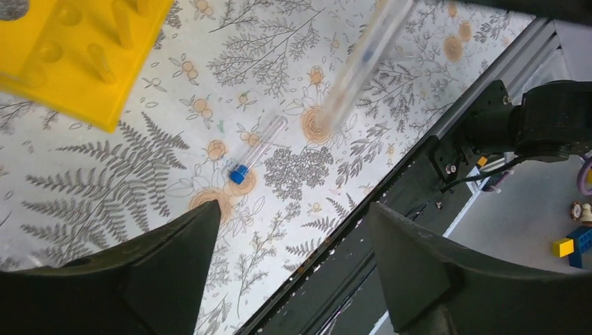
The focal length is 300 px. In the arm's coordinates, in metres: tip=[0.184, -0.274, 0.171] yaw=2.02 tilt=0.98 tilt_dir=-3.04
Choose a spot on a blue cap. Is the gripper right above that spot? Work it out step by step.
Blue cap: at (239, 174)
Spot straight below the gripper: (221, 193)
Offset right in the picture ≈ 0.015 m
Offset up in the picture ≈ 0.018 m
Picture right, in the arm's axes = (cos(yaw), sin(yaw)) = (cos(2.02), sin(2.02)) = (-0.434, 0.901)
Picture up, in the arm's axes = (-sin(yaw), cos(yaw)) = (-0.901, -0.434)
Move = offset right × picture right + offset up × picture up = 0.015 × (-0.434, 0.901) + 0.018 × (-0.901, -0.434) = (-0.023, 0.006) m
New position = tip + move = (0.184, -0.274) + (-0.023, 0.006) = (0.161, -0.268) m
Length of the move = √((-0.023)² + 0.006²) = 0.024 m
Lined up (within 0.02 m)? 0.024 ≥ 0.02, so no
